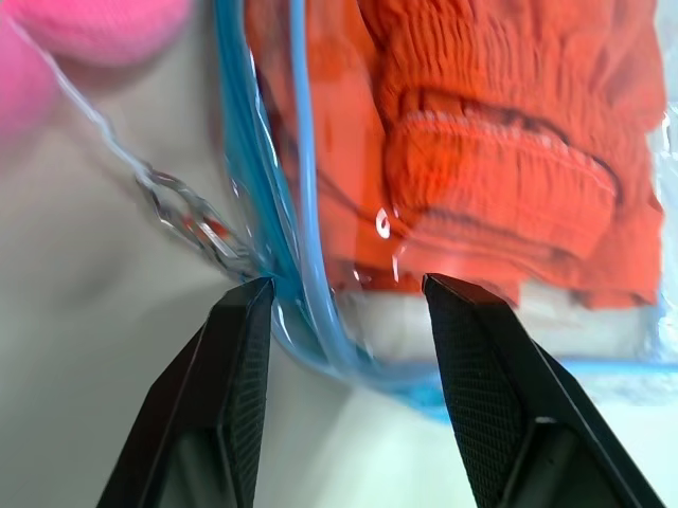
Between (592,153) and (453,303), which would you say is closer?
(453,303)

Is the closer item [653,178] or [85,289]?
[85,289]

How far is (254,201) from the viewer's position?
9.5cm

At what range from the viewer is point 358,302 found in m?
0.107

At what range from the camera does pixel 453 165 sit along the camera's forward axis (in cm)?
10.8

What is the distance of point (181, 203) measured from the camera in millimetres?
108

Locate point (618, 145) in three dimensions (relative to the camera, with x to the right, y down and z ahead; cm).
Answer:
(9.2, -3.5, 13.4)

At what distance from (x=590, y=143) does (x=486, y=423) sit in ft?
0.323

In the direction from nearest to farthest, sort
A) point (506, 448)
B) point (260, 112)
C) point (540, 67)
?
point (506, 448), point (260, 112), point (540, 67)

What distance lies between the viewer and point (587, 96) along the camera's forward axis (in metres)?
0.127

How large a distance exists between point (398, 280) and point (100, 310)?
74mm

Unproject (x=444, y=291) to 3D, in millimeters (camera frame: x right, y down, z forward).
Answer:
(23, 8, 88)

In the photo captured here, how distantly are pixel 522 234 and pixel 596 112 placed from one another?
49mm

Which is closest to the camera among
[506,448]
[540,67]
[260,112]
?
[506,448]

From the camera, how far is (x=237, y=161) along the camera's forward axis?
9.4cm

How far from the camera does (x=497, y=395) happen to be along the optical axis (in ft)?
0.211

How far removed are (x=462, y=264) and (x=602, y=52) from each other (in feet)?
0.297

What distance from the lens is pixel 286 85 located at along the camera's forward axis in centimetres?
8.8

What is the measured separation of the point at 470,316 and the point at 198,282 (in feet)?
0.223

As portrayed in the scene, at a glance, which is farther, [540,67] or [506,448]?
[540,67]

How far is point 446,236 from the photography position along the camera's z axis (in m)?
0.112

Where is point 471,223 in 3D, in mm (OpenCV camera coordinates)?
(37, -8, 111)

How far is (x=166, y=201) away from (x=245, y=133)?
3.1 cm
